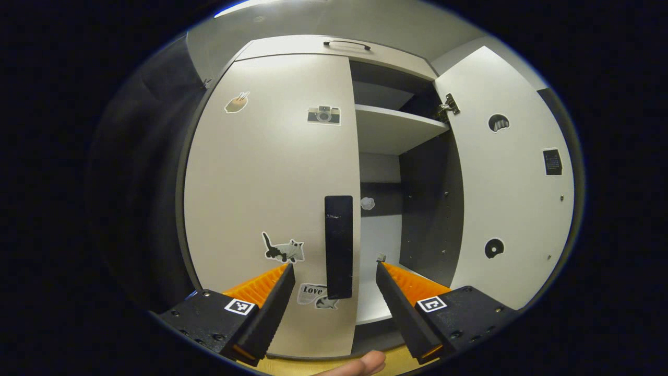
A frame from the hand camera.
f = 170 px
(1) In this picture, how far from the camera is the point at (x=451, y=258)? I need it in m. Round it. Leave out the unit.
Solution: 0.29
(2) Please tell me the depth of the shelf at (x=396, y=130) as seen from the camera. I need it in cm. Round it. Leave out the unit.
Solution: 35
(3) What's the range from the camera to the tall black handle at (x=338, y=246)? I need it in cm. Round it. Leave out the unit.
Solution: 17
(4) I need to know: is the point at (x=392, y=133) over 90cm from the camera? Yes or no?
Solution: No.
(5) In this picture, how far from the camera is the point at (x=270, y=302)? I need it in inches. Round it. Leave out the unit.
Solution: 3
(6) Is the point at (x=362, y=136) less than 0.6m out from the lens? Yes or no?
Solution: Yes.
